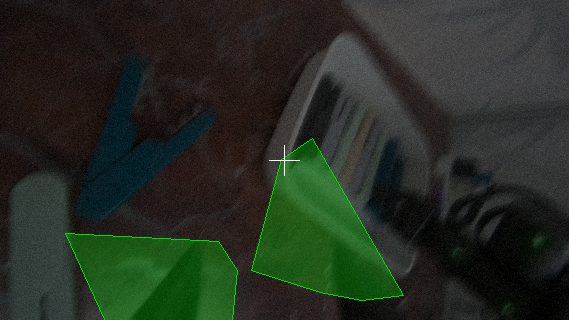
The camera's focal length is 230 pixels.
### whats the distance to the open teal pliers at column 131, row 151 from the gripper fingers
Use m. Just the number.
0.169

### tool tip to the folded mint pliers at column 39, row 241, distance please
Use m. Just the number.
0.185

